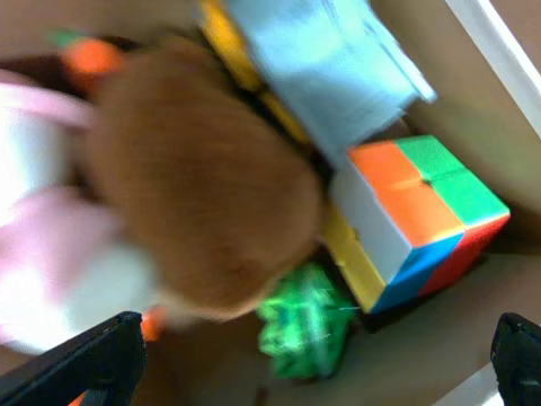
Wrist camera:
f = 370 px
- How far ahead of the fingertips is the colourful cube at (x=416, y=220), measured along the gripper's pointing direction?
- 44mm.
- How far does the brown plush toy at (x=211, y=187) lie from the point of view of this shot?
- 113mm.
- how far to strafe and how far to raise or lower to aim at the brown plush toy at (x=211, y=187)
- 30mm to the left and 27mm up.
- how to center the jaws on the colourful cube at (x=416, y=220)? left or right, up or down, how much
- 38mm to the right and 9mm up.
